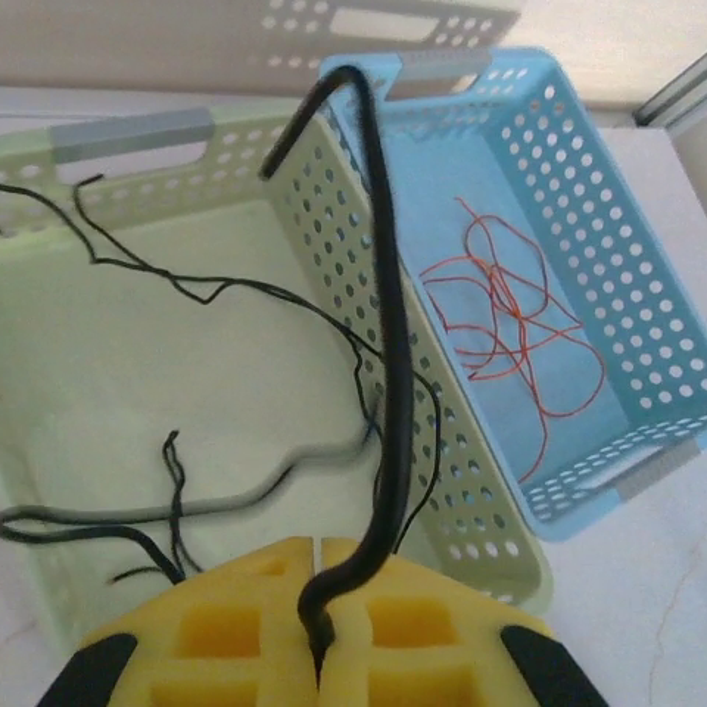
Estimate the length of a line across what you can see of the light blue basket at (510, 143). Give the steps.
True span: about 29.2 cm
Opposite edges: (431, 53), (647, 485)
Apparent span = sqrt((647 - 431)^2 + (485 - 53)^2) = 483 px
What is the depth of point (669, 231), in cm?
54.6
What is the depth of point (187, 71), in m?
0.392
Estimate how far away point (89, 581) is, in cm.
27.7
